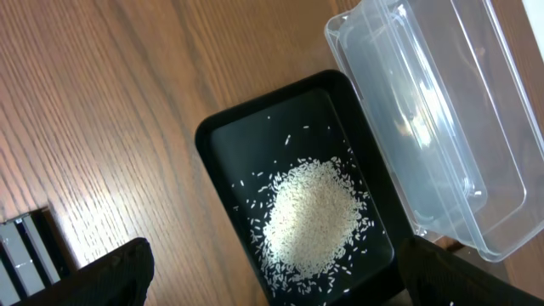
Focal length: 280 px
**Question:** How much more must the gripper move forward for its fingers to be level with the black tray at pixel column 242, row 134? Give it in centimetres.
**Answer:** Around 22.0 cm forward.

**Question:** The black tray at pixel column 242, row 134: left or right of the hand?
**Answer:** For the black tray at pixel column 242, row 134, it's left.

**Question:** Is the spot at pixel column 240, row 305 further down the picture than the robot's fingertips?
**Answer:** Yes.

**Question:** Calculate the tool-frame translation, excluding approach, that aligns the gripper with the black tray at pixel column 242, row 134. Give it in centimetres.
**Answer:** Go 3.6 cm left and 4.7 cm down.

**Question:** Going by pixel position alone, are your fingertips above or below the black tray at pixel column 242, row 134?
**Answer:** In the photo, the fingertips are below the black tray at pixel column 242, row 134.

